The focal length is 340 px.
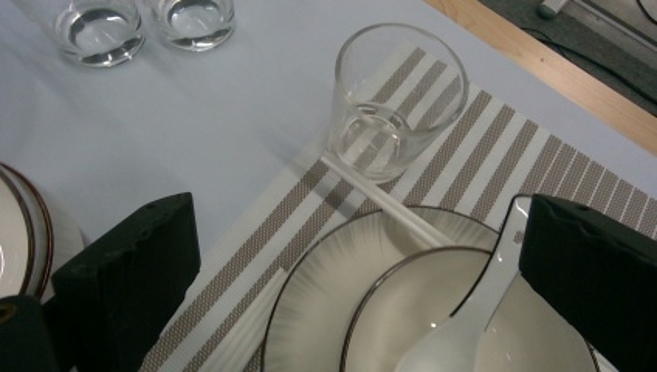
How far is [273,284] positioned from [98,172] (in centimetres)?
14.5

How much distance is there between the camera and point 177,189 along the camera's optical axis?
9.16 inches

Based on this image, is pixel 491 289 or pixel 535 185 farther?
pixel 535 185

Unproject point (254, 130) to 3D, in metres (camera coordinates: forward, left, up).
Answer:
(0.255, 0.055, 0.041)

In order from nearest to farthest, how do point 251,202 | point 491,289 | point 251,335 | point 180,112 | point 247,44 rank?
1. point 491,289
2. point 251,335
3. point 251,202
4. point 180,112
5. point 247,44

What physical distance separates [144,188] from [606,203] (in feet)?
1.133

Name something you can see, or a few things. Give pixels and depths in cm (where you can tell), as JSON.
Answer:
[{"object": "bowl", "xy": [402, 309]}, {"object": "woven striped placemat", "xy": [465, 155], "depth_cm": 26.5}, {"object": "ribbed plate", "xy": [326, 309], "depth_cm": 21.0}, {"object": "spoon", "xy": [471, 318], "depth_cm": 16.5}]

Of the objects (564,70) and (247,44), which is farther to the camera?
(564,70)

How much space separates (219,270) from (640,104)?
1.526 metres

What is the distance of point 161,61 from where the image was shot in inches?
10.63

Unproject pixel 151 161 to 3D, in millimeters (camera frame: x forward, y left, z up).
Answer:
(238, 125, 17)

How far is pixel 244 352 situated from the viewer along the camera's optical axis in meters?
0.197

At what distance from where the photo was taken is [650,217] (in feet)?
0.854

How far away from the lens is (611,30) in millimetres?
1282

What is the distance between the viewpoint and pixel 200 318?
205 millimetres

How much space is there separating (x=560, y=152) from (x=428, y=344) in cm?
20.3

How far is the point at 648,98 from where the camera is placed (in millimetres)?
1175

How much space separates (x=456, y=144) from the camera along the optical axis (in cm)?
26.8
